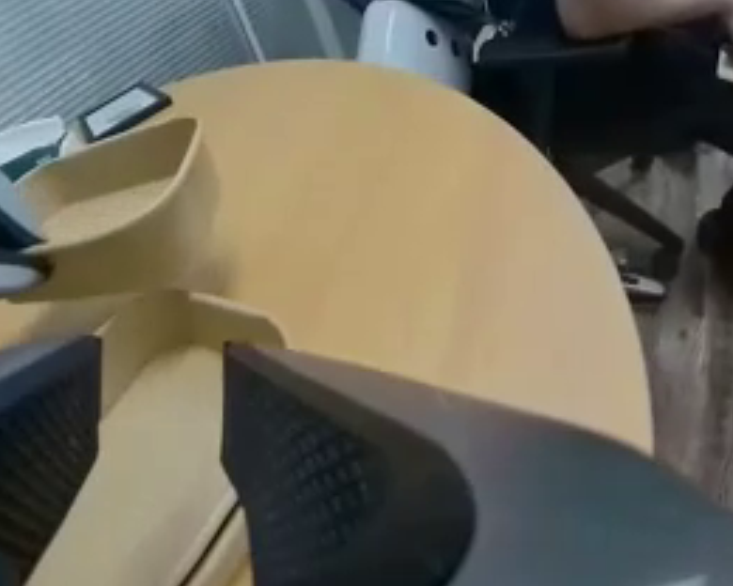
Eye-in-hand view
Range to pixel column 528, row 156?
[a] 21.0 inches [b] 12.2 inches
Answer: b
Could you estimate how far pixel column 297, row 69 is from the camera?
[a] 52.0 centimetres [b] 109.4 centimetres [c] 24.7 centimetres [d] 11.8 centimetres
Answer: a
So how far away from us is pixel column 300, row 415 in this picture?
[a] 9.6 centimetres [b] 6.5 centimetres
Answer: a
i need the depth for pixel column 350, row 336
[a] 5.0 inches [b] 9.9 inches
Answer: b
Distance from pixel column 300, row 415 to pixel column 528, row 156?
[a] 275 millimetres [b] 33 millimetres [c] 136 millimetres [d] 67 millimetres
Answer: a
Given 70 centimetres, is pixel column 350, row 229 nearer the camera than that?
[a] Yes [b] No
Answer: a
